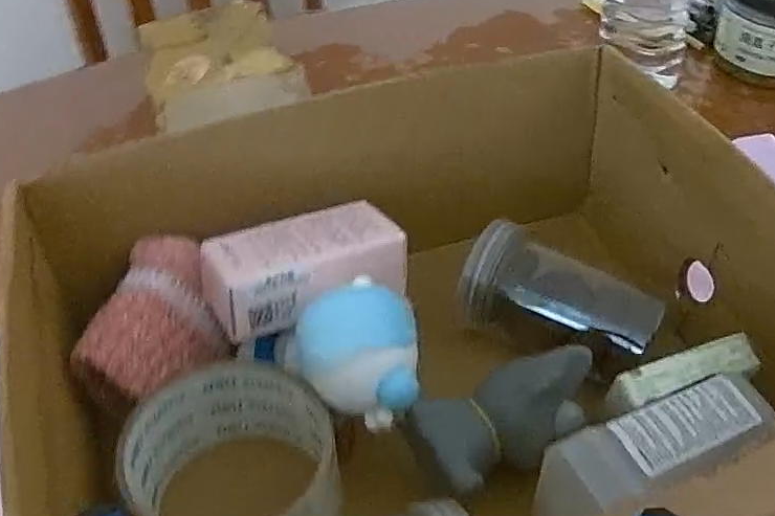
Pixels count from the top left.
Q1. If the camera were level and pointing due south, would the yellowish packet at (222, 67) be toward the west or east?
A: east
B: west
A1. A

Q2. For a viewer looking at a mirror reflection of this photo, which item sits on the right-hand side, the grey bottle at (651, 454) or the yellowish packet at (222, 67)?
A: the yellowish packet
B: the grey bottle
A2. A

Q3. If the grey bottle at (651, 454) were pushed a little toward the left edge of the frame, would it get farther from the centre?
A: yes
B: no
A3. B

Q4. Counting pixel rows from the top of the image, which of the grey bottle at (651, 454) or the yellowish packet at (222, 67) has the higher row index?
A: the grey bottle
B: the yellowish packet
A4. A

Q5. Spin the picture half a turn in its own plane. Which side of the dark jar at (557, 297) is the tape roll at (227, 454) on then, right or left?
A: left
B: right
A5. B

